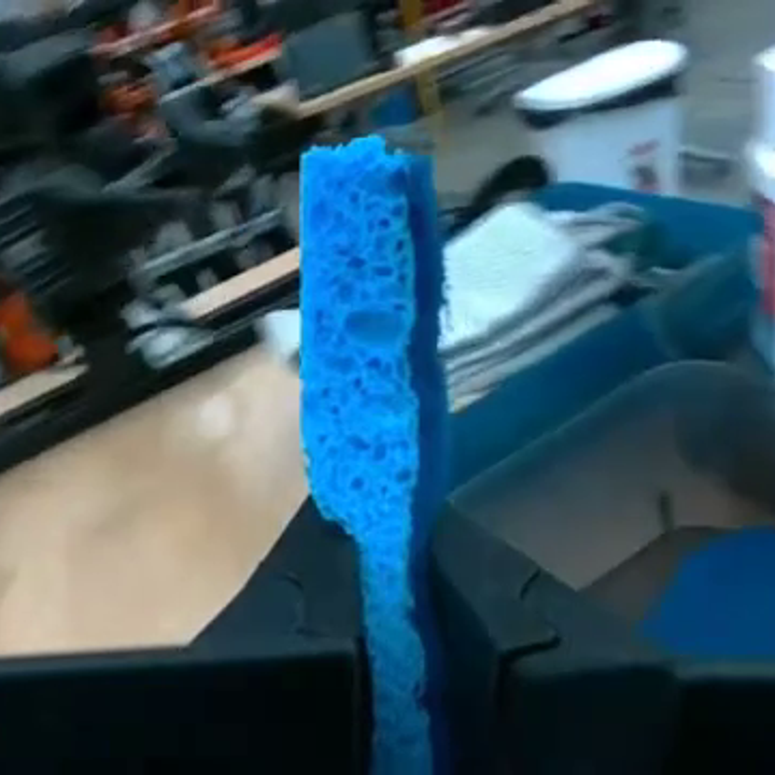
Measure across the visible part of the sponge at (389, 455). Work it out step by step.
Physical size ≈ 1.8 cm
Endpoints: (309, 458), (447, 454)
Size in pixels = √((447 − 309)² + (458 − 454)²) = 138 px
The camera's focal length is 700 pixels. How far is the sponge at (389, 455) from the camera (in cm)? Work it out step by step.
Depth = focal length × physical size ÷ size in pixels = 700 × 1.8 ÷ 138 = 9.1 cm
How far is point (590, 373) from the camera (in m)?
0.348
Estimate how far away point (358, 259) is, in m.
0.086
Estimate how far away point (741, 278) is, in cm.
34.3
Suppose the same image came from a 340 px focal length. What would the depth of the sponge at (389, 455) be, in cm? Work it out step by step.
Depth = focal length × physical size ÷ size in pixels = 340 × 1.8 ÷ 138 = 4.4 cm
